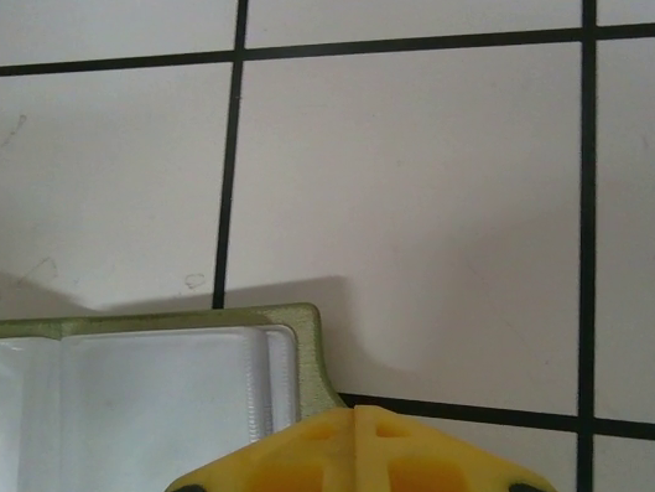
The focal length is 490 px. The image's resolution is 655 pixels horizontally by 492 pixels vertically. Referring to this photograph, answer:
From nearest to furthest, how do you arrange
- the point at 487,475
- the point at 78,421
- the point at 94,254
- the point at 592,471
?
the point at 487,475 < the point at 592,471 < the point at 78,421 < the point at 94,254

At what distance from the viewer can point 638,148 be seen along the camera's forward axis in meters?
0.120

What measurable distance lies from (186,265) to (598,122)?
12.1cm

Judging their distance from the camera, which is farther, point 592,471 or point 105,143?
point 105,143

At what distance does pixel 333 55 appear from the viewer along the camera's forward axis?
144mm

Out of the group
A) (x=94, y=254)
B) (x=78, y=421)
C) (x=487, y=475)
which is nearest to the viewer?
(x=487, y=475)

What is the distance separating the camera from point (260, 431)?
0.394 ft

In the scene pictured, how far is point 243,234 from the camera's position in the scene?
14.5 centimetres

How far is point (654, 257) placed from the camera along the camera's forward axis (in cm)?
11.6

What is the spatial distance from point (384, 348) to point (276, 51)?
94 mm

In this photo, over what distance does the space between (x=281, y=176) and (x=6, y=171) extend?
3.95 inches

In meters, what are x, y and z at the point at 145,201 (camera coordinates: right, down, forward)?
(-0.057, -0.014, 0.155)

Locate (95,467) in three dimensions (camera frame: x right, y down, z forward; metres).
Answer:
(-0.064, 0.061, 0.135)

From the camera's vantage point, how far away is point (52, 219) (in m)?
0.163

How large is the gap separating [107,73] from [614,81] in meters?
0.153

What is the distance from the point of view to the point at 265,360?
12.3cm

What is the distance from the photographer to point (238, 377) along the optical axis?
0.122 m

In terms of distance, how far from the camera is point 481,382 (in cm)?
12.3

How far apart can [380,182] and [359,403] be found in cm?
6.0

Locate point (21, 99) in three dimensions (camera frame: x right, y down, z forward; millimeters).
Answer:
(-106, -51, 172)

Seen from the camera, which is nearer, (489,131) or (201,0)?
(489,131)

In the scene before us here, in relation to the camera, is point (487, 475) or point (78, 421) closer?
point (487, 475)

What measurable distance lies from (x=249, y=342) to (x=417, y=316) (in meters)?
0.044
